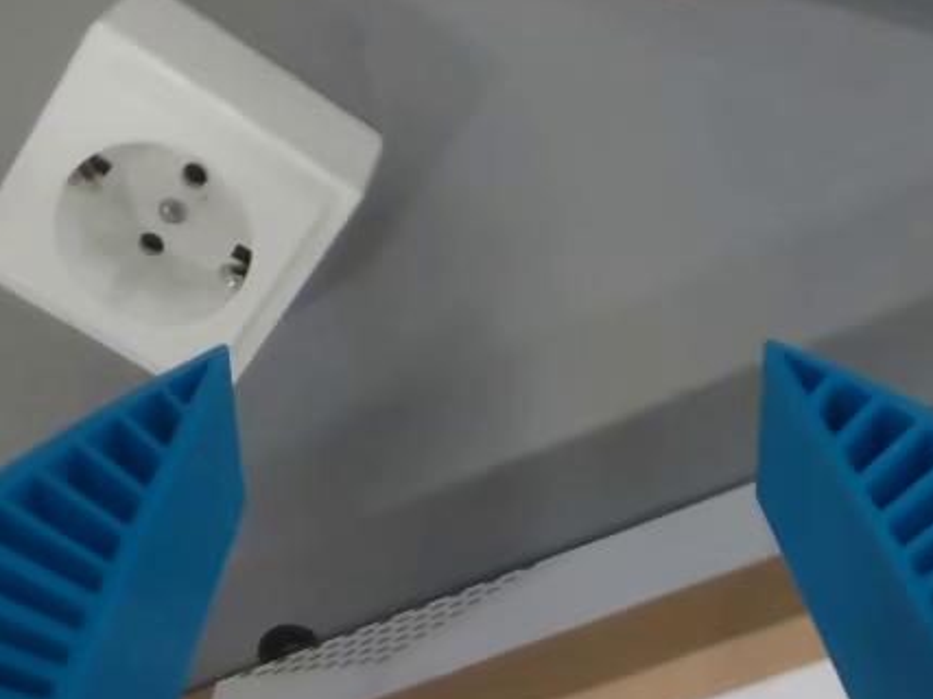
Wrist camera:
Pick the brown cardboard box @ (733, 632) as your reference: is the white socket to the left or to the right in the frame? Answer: left
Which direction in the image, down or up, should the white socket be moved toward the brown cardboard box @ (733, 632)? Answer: down
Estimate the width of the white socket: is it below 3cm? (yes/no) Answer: No
